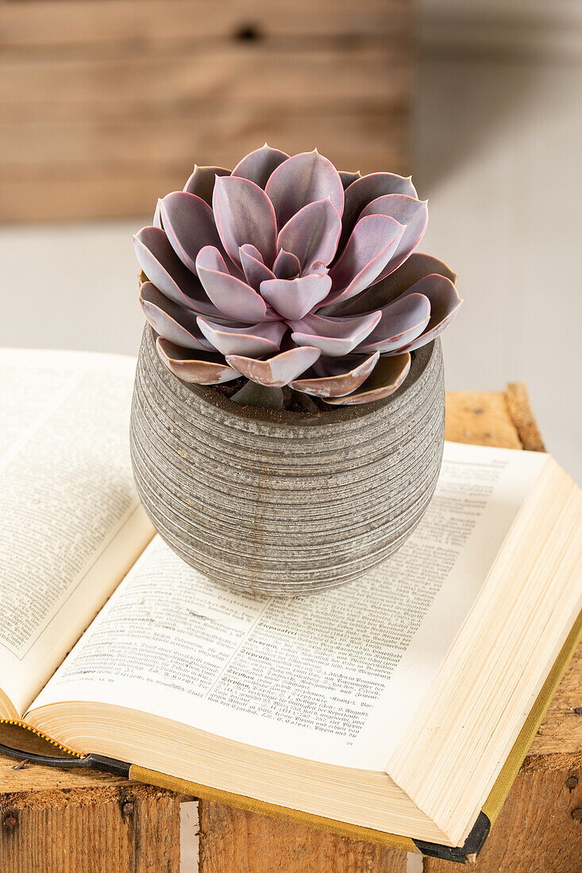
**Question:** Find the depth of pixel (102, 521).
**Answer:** The depth of pixel (102, 521) is 674 millimeters.

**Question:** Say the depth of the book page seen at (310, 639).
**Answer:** The estimated depth of the book page seen at (310, 639) from the camera is 615 millimeters.

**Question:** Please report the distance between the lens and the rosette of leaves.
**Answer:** From the viewpoint of this photo, the rosette of leaves is 567 millimeters away.

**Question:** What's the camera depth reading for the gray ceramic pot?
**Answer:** The depth of the gray ceramic pot is 561 millimeters.

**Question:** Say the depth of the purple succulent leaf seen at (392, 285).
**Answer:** The distance from the camera to the purple succulent leaf seen at (392, 285) comes out to 582 millimeters.

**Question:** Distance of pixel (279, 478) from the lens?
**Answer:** The distance from the camera to pixel (279, 478) comes out to 561 millimeters.

